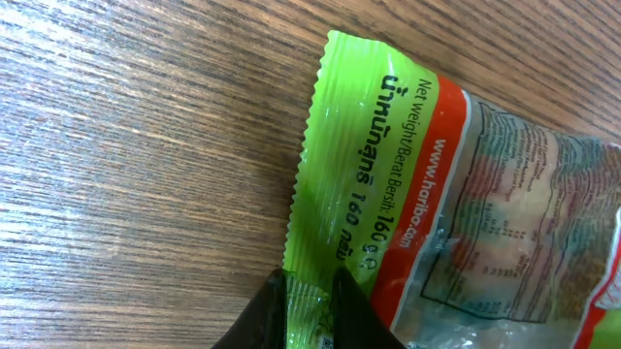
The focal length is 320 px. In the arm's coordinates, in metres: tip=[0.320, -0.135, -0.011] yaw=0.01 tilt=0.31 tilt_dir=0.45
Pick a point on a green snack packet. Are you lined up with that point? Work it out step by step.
Green snack packet: at (458, 200)
Spot straight below the gripper: (309, 286)
Offset right in the image ≈ 0.041 m
Offset up in the image ≈ 0.028 m
Image right, in the arm's axes = (cos(yaw), sin(yaw)) = (cos(0.01), sin(0.01)) = (1.000, 0.010)
Image up, in the arm's axes = (-sin(yaw), cos(yaw)) = (-0.010, 1.000)
Move = offset right × image right + offset up × image up = 0.041 × (1.000, 0.010) + 0.028 × (-0.010, 1.000) = (0.041, 0.028) m
New position = tip + move = (0.320, -0.135) + (0.041, 0.028) = (0.361, -0.107) m
Distance to move = √(0.041² + 0.028²) = 0.050 m
Lined up (within 0.02 m)? 0.050 ≥ 0.02, so no
